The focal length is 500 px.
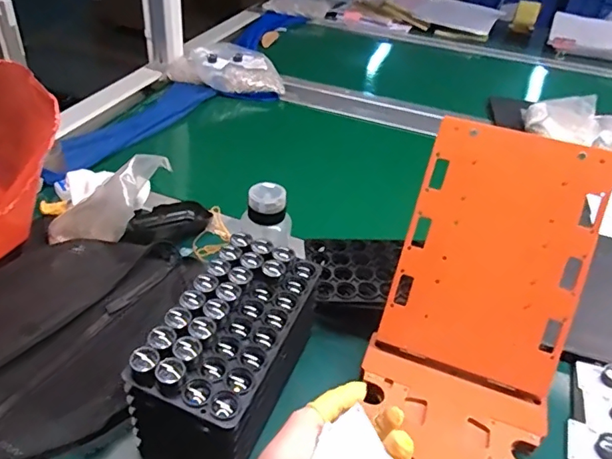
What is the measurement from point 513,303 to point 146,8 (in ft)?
3.242

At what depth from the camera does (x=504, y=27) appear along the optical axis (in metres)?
1.417

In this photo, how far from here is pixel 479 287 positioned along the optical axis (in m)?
0.489

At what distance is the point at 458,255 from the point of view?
1.619 ft

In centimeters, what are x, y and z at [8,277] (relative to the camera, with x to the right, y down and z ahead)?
(-31.9, 5.1, 51.0)

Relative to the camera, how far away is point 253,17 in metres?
1.432

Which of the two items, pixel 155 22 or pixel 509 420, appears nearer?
pixel 509 420

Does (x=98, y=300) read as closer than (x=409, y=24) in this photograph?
Yes

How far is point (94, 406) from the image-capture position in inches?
18.15

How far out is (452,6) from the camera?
62.22 inches

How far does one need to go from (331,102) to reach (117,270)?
2.141 ft

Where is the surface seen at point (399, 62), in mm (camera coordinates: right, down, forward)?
(304, -547, 1659)

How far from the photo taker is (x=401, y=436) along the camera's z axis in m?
0.348

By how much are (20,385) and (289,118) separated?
74.1cm

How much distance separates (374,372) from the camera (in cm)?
48.9

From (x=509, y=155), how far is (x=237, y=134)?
0.677 m

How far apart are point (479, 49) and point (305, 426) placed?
1321 mm

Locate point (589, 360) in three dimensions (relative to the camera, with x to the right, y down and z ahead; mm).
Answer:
(304, 142, 563)

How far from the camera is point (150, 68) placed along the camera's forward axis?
1096mm

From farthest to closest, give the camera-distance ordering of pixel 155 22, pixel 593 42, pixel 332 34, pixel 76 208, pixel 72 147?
pixel 332 34, pixel 593 42, pixel 155 22, pixel 72 147, pixel 76 208

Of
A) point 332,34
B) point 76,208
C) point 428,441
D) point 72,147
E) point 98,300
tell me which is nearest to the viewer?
point 428,441

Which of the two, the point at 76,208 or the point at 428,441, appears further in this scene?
the point at 76,208

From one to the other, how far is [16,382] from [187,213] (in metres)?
0.301
